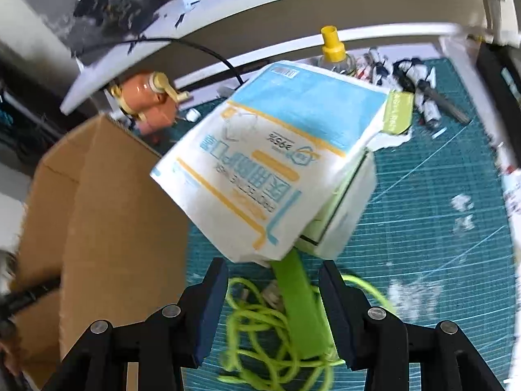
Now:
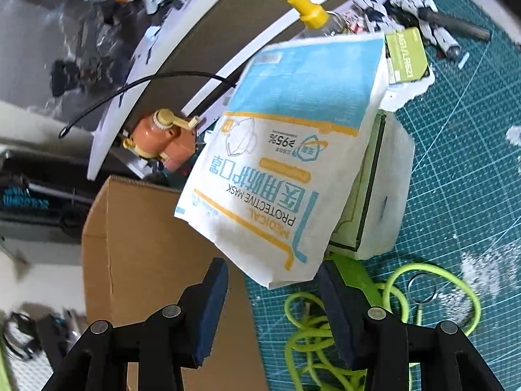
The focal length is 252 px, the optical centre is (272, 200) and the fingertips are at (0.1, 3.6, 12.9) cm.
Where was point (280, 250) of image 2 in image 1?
[253, 230]
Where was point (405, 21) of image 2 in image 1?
[405, 85]
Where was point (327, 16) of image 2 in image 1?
[345, 55]
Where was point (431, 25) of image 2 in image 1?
[424, 97]
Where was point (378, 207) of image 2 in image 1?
[340, 219]
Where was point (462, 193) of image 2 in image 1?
[403, 232]
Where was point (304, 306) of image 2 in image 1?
[241, 291]
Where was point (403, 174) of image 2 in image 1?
[362, 202]
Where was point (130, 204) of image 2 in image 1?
[116, 146]
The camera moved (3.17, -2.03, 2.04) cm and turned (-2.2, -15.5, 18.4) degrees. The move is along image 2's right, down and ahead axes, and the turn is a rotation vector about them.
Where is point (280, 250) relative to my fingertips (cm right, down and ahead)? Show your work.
In image 1: (253, 230)
Lens distortion: small
With the camera's turn undone = (253, 230) rotated by (2.2, 15.5, -18.4) degrees = (330, 214)
Parallax in x = 330 − 280 = 50 px
Pixels from centre = 330 − 272 = 58 px
Depth = (focal length × move right − pixels from centre × move ahead) / parallax = (252 × 3.17 − 58 × 2.04) / 50 = (798.84 − 118.32) / 50 = 680.52 / 50 = 13.6 cm
Right of the camera = (x − centre x) × depth / focal length = (280 − 272) × 13.6 / 252 = 0.4 cm
Down from the camera = (y − centre y) × depth / focal length = (250 − 200) × 13.6 / 252 = 2.7 cm
From the fingertips = (right, down, depth) − fingertips = (0.4, 2.7, 13.6) − (0.1, 3.6, 12.9) = (0.3, -0.9, 0.7) cm
Would closing now pinch that exact spot? maybe
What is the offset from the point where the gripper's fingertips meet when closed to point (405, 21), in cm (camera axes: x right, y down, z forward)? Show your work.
In image 1: (405, 85)
Lens distortion: too large to triangulate
Estimated depth ≈ 17.2 cm
Right of the camera ≈ 12.9 cm
Down from the camera ≈ -17.4 cm
From the fingertips = (right, down, depth) − fingertips = (12.9, -17.4, 17.2) − (0.1, 3.6, 12.9) = (12.8, -21.0, 4.3) cm
Would closing now pinch that exact spot? no
